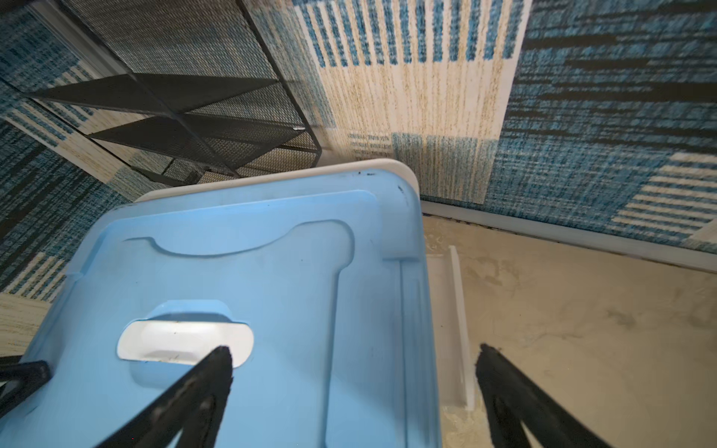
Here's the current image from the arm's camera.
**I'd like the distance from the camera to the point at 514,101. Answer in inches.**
9.7 inches

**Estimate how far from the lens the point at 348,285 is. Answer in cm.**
16.0 centimeters

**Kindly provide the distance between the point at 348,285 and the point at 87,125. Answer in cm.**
59.9 centimeters

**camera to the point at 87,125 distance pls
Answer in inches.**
18.0 inches

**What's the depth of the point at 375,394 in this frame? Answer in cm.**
13.0 centimeters

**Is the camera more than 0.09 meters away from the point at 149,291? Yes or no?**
yes

